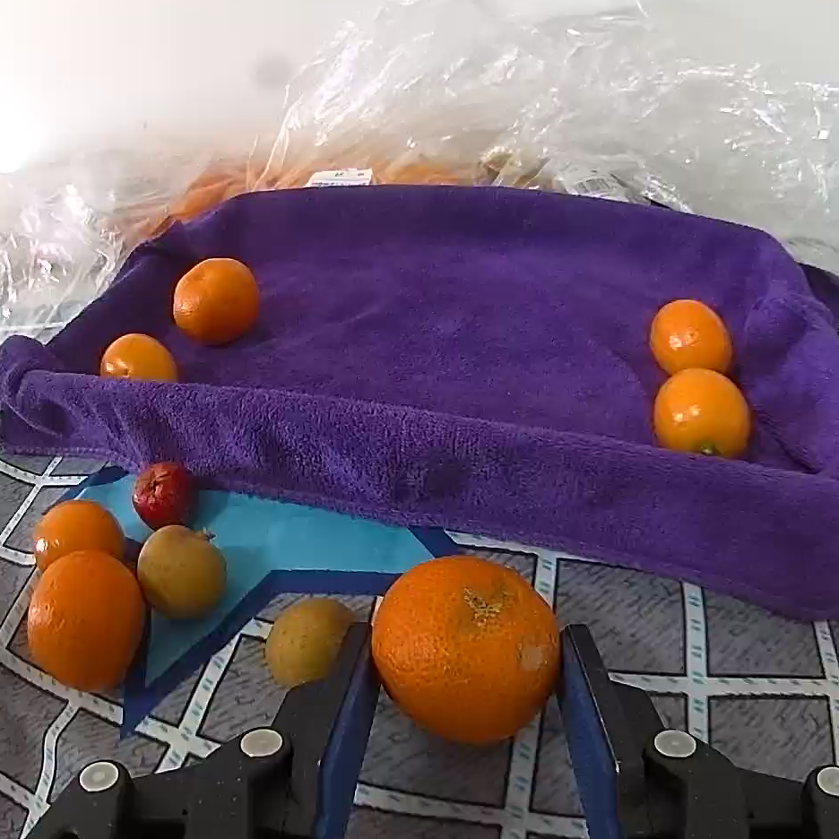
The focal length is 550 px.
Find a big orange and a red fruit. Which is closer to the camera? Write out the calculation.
Big orange: at (464, 638), depth ≈ 10.0 cm
Red fruit: at (166, 492), depth ≈ 15.8 cm
Comparison: 10.0 < 15.8
Closer to the camera: big orange
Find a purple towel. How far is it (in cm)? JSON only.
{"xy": [445, 358], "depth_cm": 21.6}
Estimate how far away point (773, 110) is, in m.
0.24
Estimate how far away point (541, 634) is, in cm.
10.6
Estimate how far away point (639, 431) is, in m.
0.18
